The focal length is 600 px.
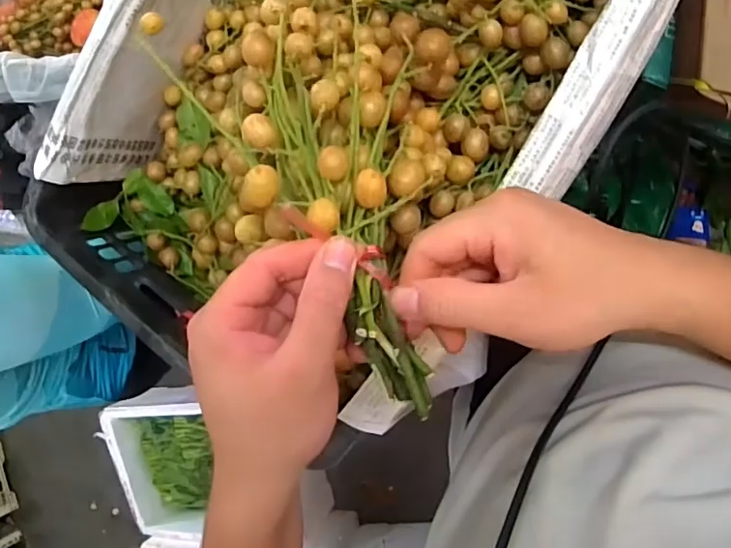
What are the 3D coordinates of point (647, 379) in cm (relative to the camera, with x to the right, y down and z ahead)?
(16.6, 6.5, 31.9)

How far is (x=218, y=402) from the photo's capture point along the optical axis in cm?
27.9

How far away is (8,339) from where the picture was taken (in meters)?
0.491

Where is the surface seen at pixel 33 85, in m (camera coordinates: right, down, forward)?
(-0.496, -0.275, 0.758)

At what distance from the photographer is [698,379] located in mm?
304

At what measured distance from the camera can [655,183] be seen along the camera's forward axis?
1.087 meters

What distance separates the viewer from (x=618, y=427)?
0.974ft

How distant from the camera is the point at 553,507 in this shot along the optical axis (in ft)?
0.917

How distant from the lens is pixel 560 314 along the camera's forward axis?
0.274m

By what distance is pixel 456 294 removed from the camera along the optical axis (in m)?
0.285

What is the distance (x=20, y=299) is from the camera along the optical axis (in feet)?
1.642
